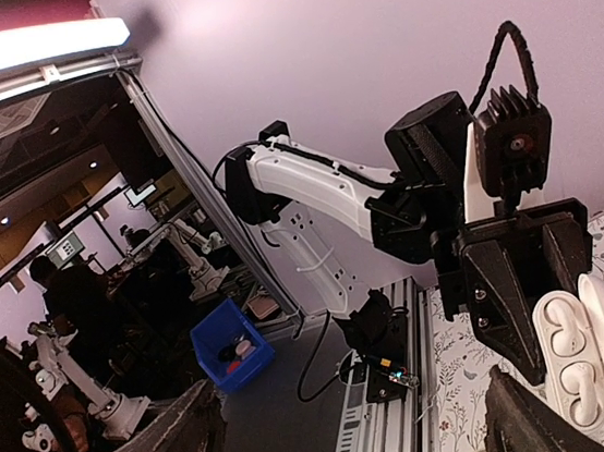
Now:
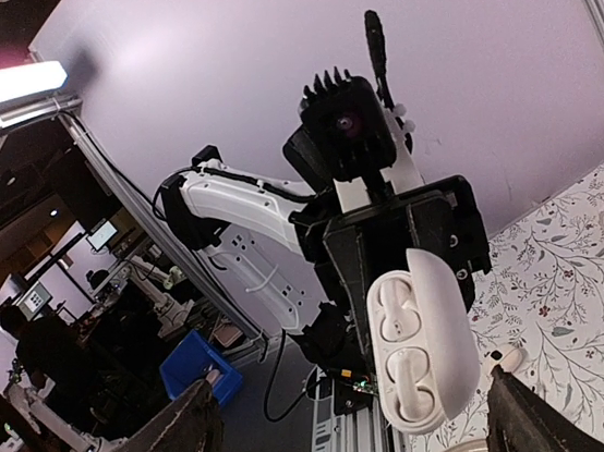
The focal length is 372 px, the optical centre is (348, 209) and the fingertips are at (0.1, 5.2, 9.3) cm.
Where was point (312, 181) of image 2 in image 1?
[408, 173]
